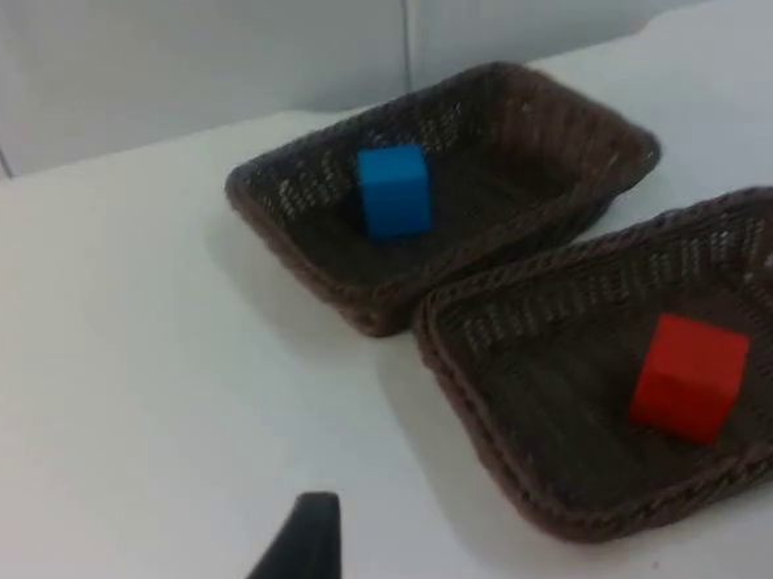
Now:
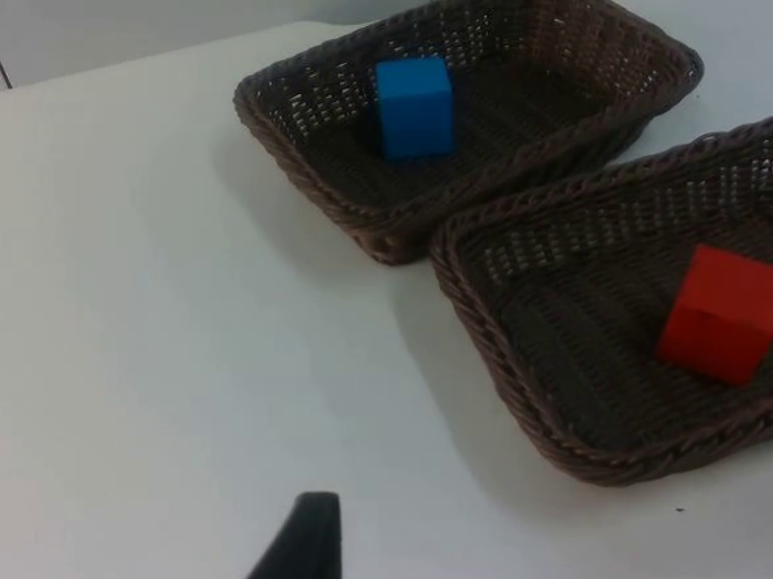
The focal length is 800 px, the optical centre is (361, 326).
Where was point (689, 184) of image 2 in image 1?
[653, 257]
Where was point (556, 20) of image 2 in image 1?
[524, 107]
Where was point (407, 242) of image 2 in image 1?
[390, 317]
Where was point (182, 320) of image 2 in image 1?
[178, 396]
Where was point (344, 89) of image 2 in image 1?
[329, 175]
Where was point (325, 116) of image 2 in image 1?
[311, 200]
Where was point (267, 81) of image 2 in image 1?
[256, 170]
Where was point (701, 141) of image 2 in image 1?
[662, 217]
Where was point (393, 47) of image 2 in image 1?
[373, 136]
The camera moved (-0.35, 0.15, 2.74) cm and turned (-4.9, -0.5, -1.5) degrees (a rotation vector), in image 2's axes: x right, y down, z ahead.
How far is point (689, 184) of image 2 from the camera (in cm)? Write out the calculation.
In image 1: (653, 257)
Lens distortion: small
Without the rotation = (653, 257) rotated by (4.9, 0.5, 1.5) degrees = (667, 195)
Disparity in x = 667 − 689 = -22 px
Pixels from centre = 667 − 361 = 306 px
Depth = (focal length × move right − pixels from centre × move ahead) ÷ disparity = (800 × (-0.35) − 306 × 2.74) ÷ (-22) = (-280 − 838.44) ÷ (-22) = -1118.44 ÷ (-22) = 50.8 cm
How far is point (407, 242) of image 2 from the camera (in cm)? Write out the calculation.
In image 1: (390, 317)
Lens distortion: small
Without the rotation = (390, 317) rotated by (4.9, 0.5, 1.5) degrees = (398, 249)
Disparity in x = 398 − 407 = -9 px, too small to triangulate
Estimated depth ≈ 50.2 cm
